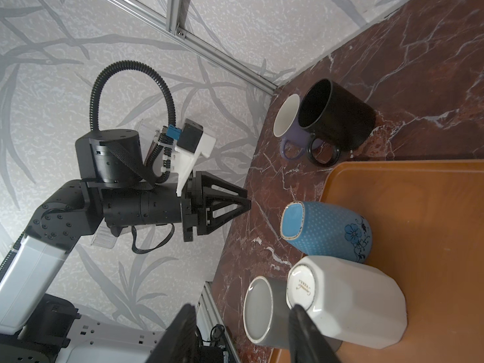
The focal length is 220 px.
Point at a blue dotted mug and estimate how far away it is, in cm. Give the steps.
Pixel: (324, 229)
Edge pixels: (281, 223), (371, 237)
Span in the image = √((371 - 281)² + (237 - 223)²) = 91 px
Physical span ≈ 12.0 cm
Distance from the camera = focal length · physical span / span in the image = 220 · 12.0 / 91 = 29.0 cm
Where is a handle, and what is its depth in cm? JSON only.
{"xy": [316, 162], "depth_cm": 43.0}
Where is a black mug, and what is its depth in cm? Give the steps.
Pixel: (337, 119)
Edge pixels: (300, 105), (358, 146)
Span in the image = √((358 - 300)² + (146 - 105)²) = 71 px
Physical span ≈ 12.0 cm
Distance from the camera = focal length · physical span / span in the image = 220 · 12.0 / 71 = 37.2 cm
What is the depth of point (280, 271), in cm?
46.5
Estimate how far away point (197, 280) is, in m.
0.826
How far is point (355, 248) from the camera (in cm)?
28.8
